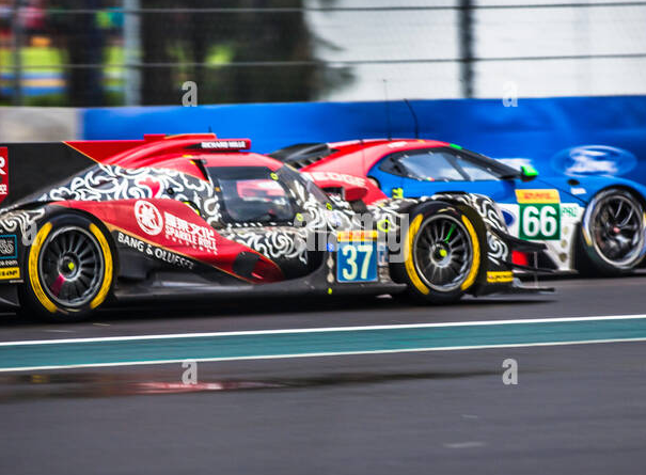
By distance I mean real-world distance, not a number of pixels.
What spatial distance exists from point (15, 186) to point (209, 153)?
1401 mm

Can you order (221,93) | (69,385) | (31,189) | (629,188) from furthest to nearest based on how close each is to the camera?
(221,93) → (629,188) → (31,189) → (69,385)

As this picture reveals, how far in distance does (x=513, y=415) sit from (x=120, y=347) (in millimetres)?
3230

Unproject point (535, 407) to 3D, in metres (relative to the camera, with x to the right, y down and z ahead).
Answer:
(1.01, 0.80, 9.40)

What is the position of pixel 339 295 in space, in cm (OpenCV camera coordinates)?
(11, 41, 1421)

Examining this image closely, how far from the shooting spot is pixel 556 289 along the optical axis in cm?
1459

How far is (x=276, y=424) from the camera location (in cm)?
900

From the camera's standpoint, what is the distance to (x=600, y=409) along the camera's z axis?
9341 millimetres

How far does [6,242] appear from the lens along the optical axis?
39.5ft

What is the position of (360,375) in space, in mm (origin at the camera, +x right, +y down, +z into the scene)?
(197, 727, 10492)

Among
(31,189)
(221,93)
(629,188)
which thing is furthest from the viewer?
(221,93)

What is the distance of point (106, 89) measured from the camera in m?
18.5

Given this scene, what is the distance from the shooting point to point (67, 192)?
12.3 meters

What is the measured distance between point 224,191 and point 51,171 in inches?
44.9

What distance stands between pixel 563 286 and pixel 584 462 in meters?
6.85

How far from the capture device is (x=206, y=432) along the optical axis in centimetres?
880

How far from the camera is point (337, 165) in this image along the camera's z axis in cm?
1398

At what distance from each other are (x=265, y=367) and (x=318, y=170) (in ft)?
10.8

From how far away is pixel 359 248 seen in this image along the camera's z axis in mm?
13140

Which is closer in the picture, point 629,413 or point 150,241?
point 629,413

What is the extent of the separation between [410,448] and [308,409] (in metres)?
1.12

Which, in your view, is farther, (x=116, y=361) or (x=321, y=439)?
(x=116, y=361)

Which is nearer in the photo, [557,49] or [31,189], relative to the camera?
[31,189]
